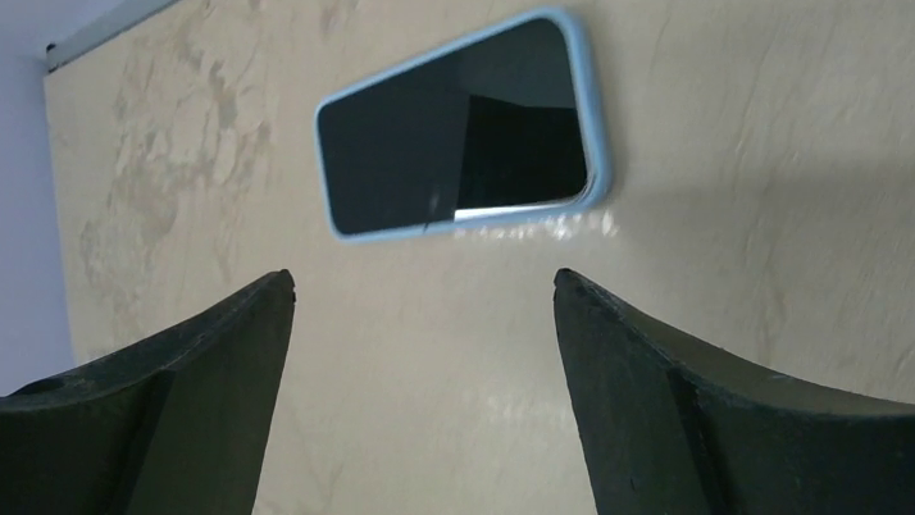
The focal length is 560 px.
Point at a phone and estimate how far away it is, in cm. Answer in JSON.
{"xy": [460, 140], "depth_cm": 23.2}
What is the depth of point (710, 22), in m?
0.18
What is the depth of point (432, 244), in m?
0.26
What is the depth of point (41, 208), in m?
0.68
